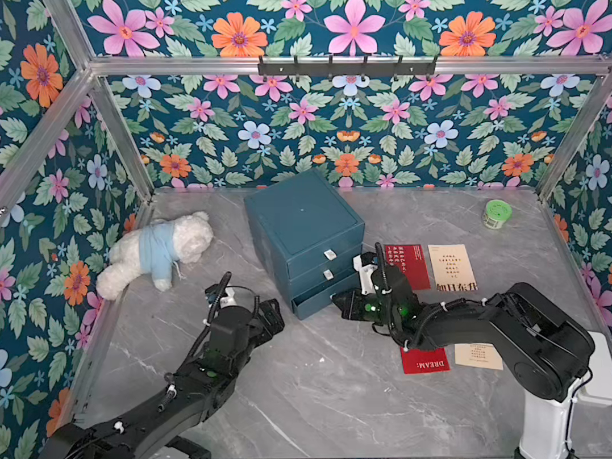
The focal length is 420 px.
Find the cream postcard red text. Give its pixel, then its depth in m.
(452, 266), 1.060 m
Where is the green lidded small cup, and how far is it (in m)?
(497, 211), 1.114 m
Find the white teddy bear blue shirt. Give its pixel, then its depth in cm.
(155, 249), 99.3 cm
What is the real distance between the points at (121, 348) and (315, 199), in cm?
54.3
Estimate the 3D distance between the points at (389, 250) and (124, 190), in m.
0.751
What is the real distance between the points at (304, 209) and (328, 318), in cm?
26.9
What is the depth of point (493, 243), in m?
1.103
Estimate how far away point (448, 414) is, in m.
0.838
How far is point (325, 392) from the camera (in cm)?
86.4
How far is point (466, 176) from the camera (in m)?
1.230
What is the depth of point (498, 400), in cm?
85.5
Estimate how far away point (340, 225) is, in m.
0.856
